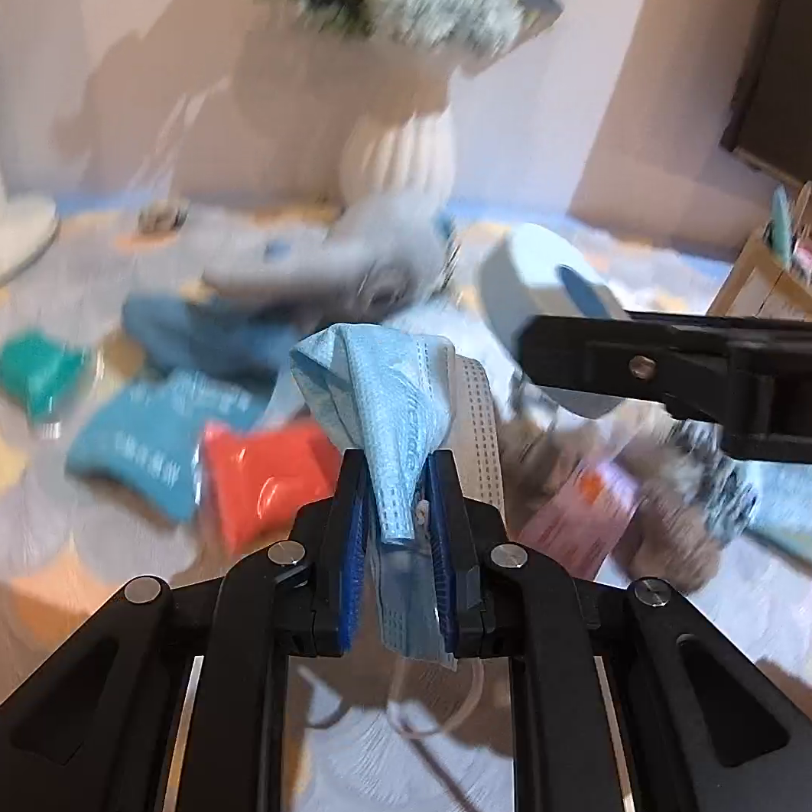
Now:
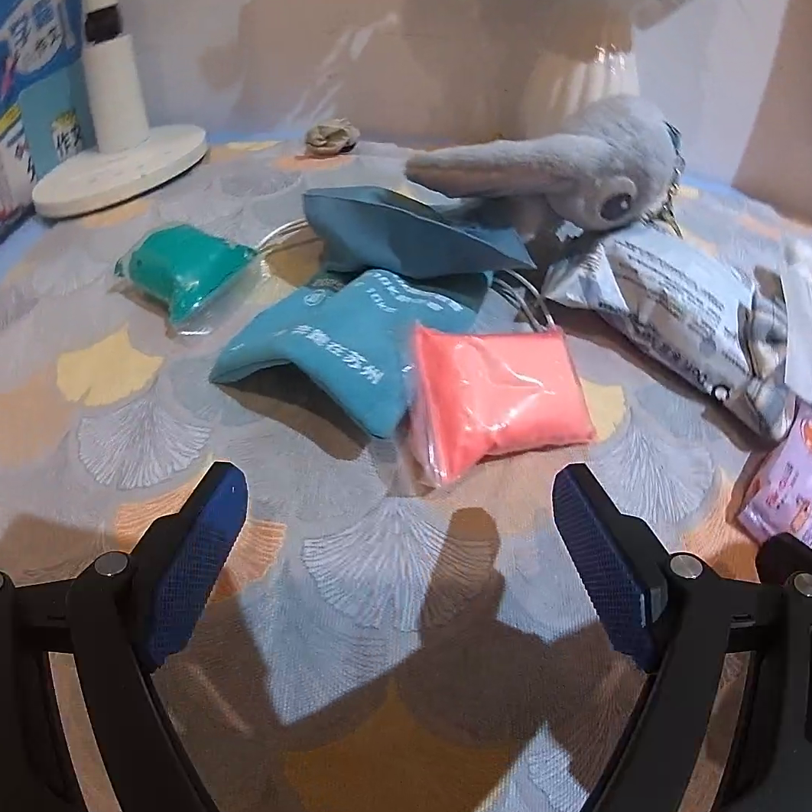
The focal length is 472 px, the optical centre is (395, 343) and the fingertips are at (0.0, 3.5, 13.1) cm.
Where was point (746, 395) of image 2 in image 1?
[517, 456]
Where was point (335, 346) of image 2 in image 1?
[143, 452]
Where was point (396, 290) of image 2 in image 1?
[195, 394]
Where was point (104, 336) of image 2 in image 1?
out of view
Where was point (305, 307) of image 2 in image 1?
[128, 410]
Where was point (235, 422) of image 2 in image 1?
[86, 507]
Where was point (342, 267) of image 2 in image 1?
[160, 363]
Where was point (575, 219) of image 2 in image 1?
[350, 312]
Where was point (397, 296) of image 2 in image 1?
[195, 400]
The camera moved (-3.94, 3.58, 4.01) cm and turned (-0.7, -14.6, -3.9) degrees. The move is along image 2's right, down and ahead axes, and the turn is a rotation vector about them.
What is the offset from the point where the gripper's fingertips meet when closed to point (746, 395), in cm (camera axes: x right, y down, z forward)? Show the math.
In image 1: (517, 456)
Lens distortion: too large to triangulate
Depth by eye ≈ 15.6 cm
Right of the camera ≈ 14.6 cm
Down from the camera ≈ 2.2 cm
Offset = (right, down, depth) - fingertips = (14.6, 2.2, 15.6) - (0.0, 3.5, 13.1) = (14.6, -1.3, 2.5) cm
Would the fingertips close on that exact spot? no
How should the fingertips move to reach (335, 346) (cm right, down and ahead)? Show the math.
In image 1: (143, 452)
Lens distortion: too large to triangulate
Depth by eye ≈ 14.3 cm
Right of the camera = (x - centre x) * depth / focal length = (335 - 395) * 14.3 / 472 = -1.8 cm
Down from the camera = (y - centre y) * depth / focal length = (346 - 343) * 14.3 / 472 = 0.1 cm
Offset = (right, down, depth) - fingertips = (-1.8, 0.1, 14.3) - (0.0, 3.5, 13.1) = (-1.8, -3.4, 1.2) cm
Would the fingertips close on that exact spot? no
